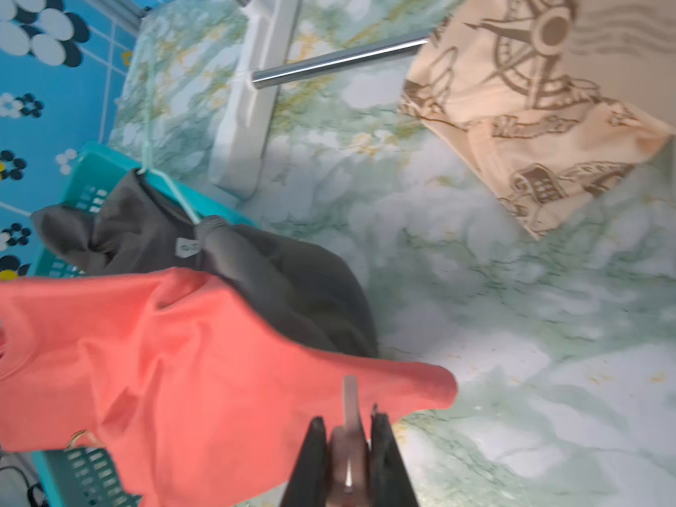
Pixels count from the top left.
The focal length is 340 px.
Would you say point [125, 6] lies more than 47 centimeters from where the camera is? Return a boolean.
True

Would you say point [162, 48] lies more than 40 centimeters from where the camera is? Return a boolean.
True

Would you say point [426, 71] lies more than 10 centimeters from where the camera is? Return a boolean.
True

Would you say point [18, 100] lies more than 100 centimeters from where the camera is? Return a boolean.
False

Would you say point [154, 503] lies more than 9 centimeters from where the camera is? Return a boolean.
True

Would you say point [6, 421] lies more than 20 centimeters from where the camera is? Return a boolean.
True

